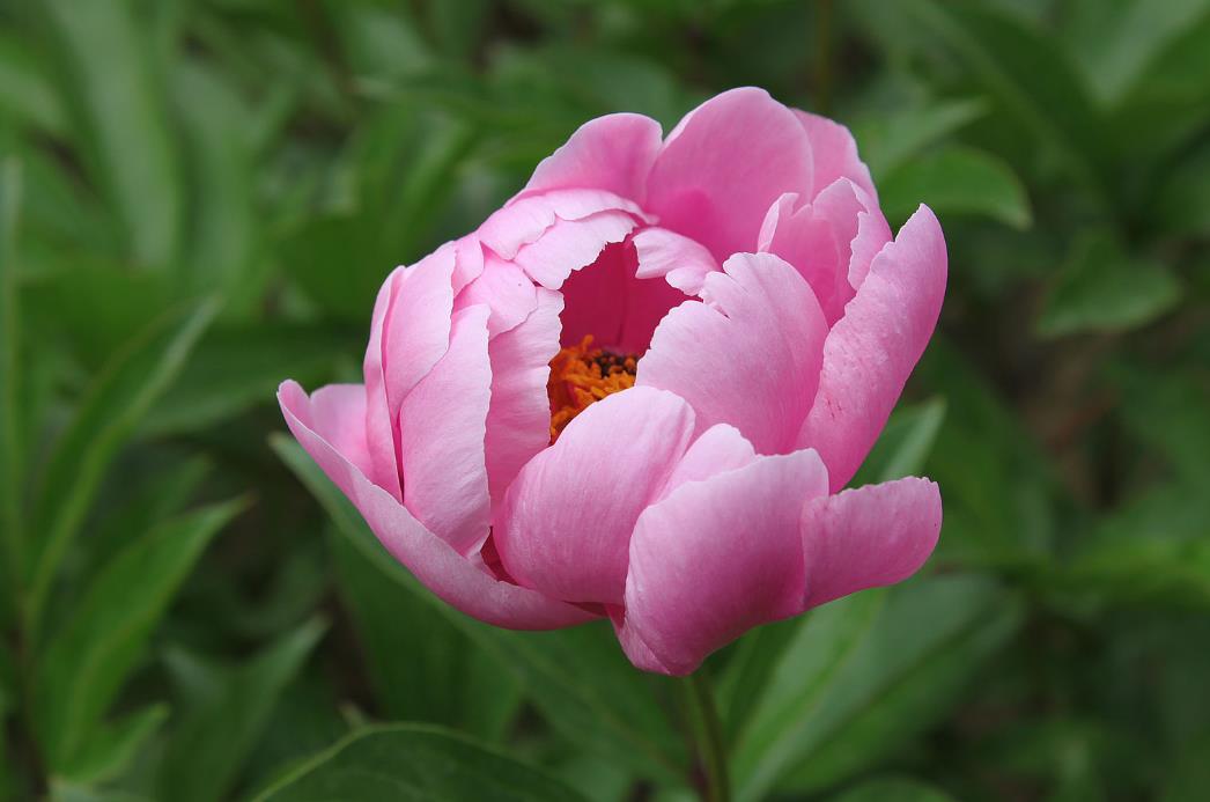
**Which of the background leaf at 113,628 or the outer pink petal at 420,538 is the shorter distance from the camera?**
the outer pink petal

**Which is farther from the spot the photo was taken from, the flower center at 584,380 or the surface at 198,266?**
the surface at 198,266

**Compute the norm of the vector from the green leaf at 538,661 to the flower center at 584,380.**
6.1 cm

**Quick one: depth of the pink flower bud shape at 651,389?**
26.5 cm

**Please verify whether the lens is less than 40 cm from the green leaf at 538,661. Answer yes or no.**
yes

